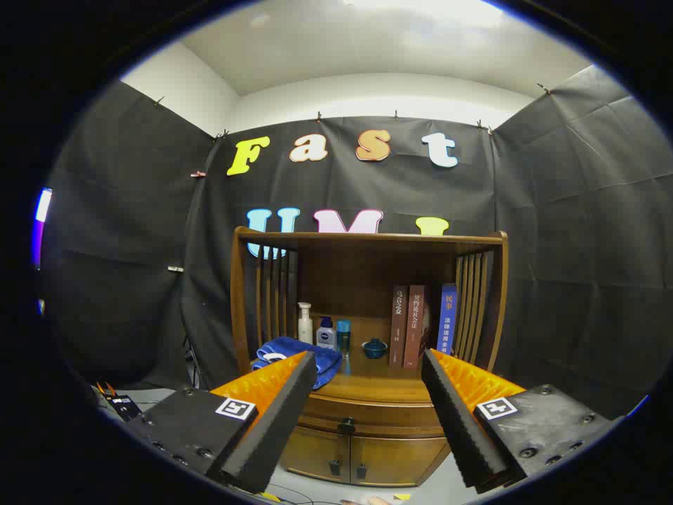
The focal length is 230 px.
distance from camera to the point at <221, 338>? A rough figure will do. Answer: 48 inches
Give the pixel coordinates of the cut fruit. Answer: No cut fruit in view, so I can't say.
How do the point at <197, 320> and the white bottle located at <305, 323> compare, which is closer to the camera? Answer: The white bottle located at <305, 323>
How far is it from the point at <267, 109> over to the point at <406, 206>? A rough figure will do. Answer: 55 inches
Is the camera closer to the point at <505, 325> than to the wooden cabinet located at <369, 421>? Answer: No
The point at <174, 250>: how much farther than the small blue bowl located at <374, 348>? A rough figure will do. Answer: 21 inches
